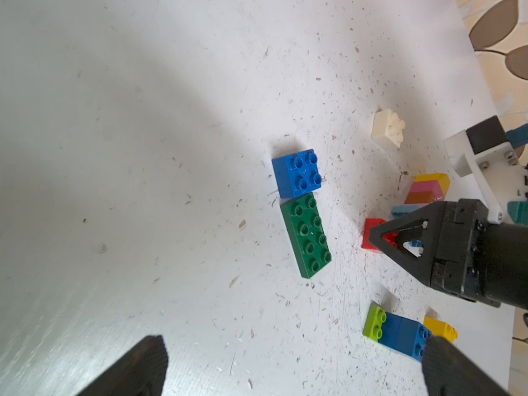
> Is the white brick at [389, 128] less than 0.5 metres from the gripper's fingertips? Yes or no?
Yes
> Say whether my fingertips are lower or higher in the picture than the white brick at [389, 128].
Lower
